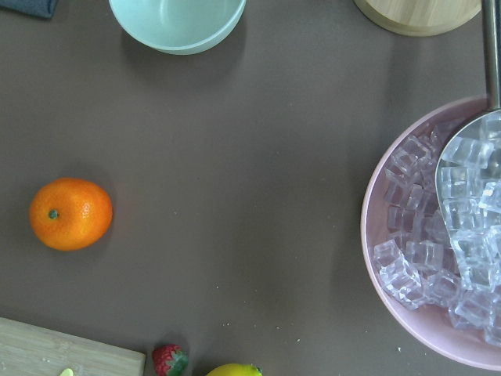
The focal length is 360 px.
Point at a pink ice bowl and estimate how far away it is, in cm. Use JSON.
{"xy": [437, 234], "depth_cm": 29.8}
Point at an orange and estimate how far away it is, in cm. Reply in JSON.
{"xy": [70, 215], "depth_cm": 33.9}
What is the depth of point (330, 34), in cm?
36.9
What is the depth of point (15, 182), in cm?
40.1
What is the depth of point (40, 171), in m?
0.399
